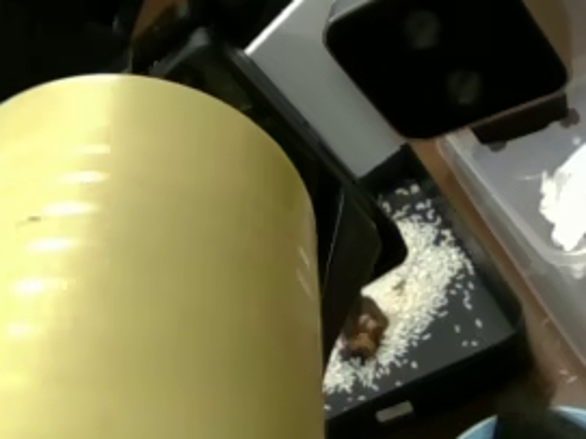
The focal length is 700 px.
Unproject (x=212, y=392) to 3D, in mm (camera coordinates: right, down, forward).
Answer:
(-9, 19, 78)

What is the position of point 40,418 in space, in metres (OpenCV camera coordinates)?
(-0.026, 0.020, 0.069)

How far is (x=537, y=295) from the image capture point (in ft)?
1.66

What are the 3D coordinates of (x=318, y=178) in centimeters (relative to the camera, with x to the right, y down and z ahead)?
(0.6, -1.0, 17.8)

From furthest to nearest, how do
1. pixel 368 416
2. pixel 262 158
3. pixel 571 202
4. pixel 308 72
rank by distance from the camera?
pixel 571 202
pixel 368 416
pixel 308 72
pixel 262 158

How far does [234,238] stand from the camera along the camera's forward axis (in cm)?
9.4

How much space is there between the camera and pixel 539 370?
0.47m

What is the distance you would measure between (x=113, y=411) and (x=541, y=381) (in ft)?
1.42

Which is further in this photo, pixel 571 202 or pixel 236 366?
pixel 571 202

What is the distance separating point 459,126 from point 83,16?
0.13m

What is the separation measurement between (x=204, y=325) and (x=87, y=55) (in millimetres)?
169

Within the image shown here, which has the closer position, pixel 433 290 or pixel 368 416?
pixel 368 416

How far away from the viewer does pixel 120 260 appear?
0.09 meters

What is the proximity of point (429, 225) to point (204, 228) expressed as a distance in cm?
53.1

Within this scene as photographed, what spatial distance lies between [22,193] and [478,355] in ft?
1.28

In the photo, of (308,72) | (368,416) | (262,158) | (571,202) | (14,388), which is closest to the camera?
(14,388)

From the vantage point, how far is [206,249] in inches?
3.56

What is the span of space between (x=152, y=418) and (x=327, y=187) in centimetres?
11.3

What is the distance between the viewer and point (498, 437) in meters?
0.10

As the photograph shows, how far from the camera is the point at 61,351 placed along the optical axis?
0.241ft

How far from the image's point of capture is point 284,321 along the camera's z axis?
0.307 feet

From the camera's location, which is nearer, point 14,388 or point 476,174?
point 14,388

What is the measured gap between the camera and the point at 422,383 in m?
0.46
